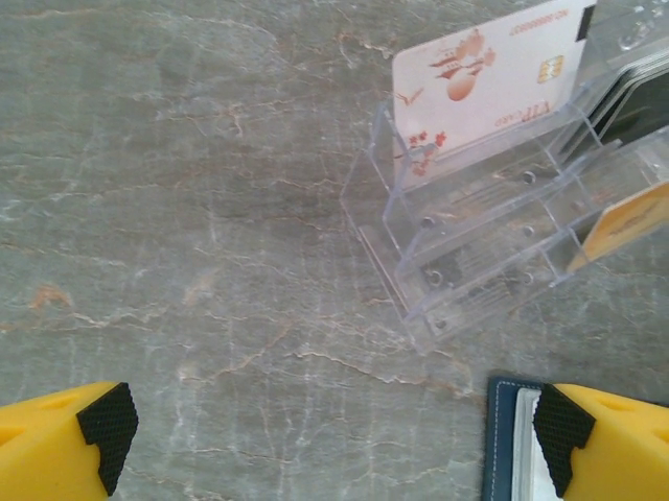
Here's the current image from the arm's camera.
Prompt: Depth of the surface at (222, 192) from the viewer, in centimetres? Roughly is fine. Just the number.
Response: 23

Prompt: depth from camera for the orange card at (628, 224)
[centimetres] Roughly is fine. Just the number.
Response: 23

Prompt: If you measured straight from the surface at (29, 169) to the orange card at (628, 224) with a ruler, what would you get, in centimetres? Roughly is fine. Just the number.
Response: 34

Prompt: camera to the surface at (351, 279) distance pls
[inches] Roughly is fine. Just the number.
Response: 9

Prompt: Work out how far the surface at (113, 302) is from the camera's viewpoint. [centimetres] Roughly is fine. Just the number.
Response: 21

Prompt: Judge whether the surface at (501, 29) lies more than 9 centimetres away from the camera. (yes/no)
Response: yes

